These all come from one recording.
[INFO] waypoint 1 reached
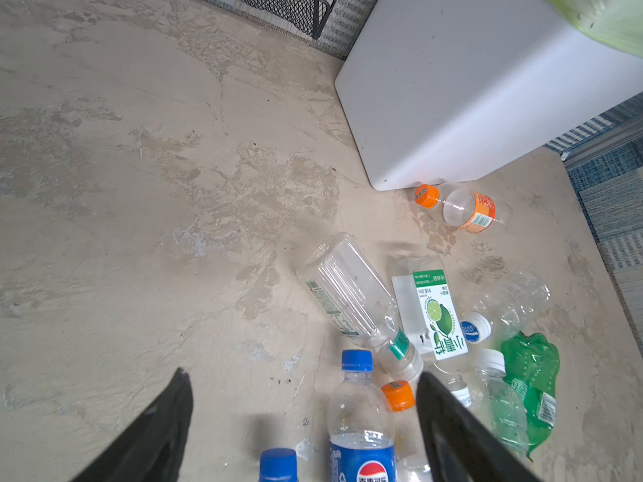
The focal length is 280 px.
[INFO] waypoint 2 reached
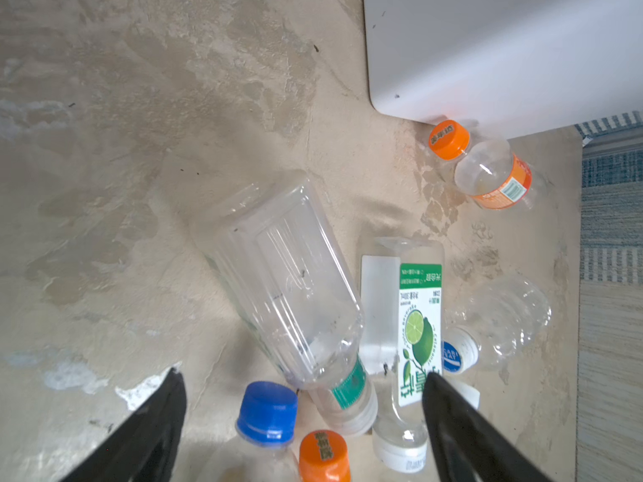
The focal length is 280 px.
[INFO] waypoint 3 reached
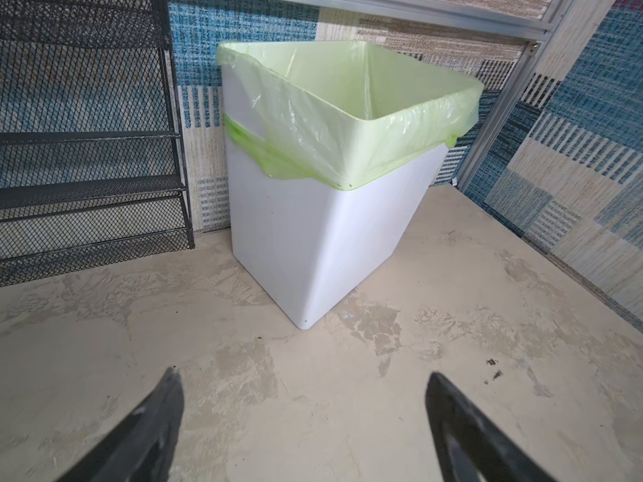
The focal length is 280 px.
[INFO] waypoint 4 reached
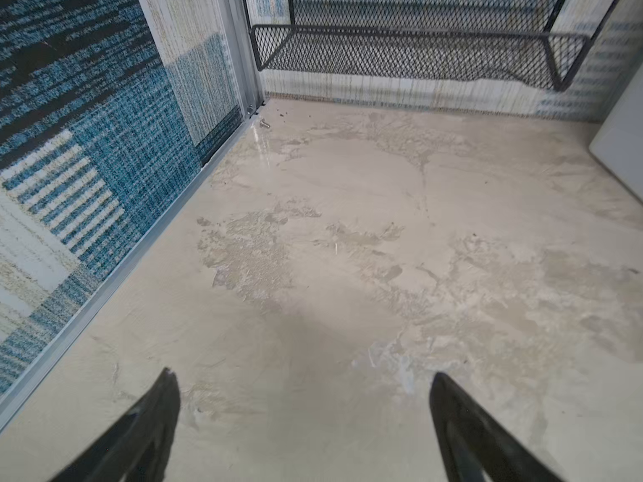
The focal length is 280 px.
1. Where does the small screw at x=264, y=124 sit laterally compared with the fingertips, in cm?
5.5 to the left
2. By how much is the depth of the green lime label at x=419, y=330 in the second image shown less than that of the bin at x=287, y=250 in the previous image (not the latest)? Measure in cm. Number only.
15.4
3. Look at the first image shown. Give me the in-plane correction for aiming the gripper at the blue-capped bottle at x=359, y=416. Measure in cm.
5.0 to the right; 16.4 down
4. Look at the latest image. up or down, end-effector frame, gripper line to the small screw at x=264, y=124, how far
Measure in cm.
2.3 up
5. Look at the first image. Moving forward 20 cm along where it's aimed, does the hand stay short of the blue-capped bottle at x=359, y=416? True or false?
False
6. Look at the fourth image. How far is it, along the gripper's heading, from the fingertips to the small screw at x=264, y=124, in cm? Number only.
38.2
